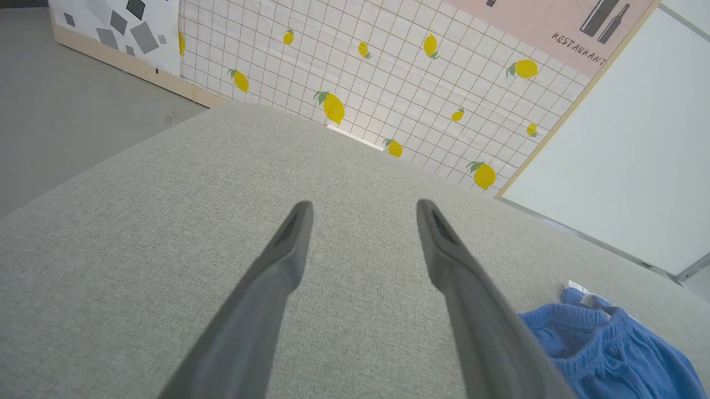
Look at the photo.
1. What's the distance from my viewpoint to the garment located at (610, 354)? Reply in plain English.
The camera sees the garment located at (610, 354) at a depth of 18.6 cm.
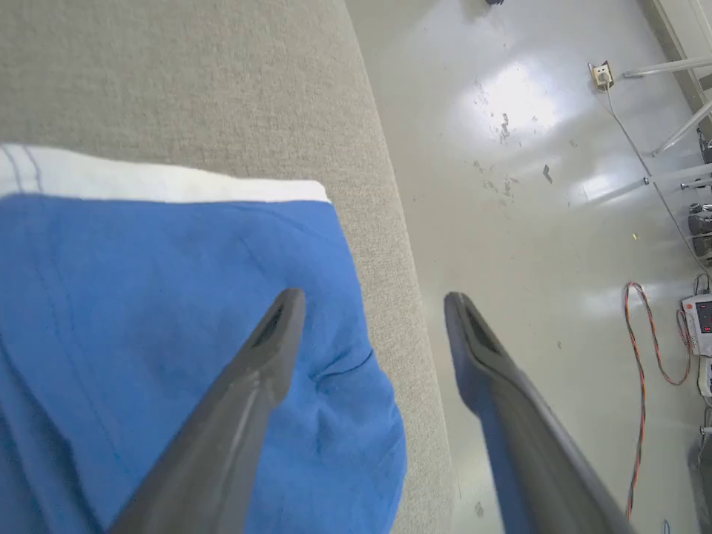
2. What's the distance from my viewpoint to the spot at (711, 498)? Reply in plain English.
The camera sees the spot at (711, 498) at a depth of 147.3 cm.
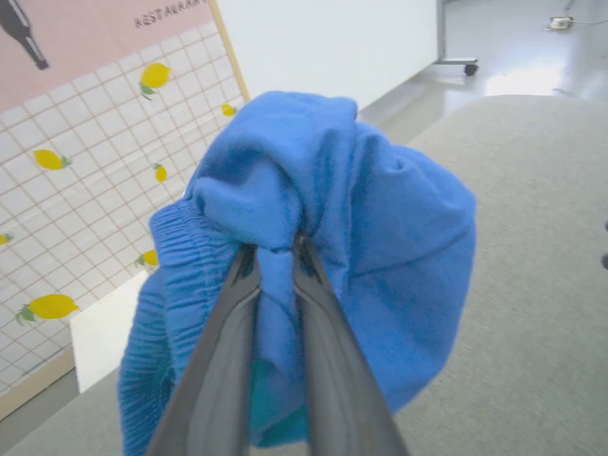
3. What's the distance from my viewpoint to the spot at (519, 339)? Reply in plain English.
The camera sees the spot at (519, 339) at a depth of 27.3 cm.
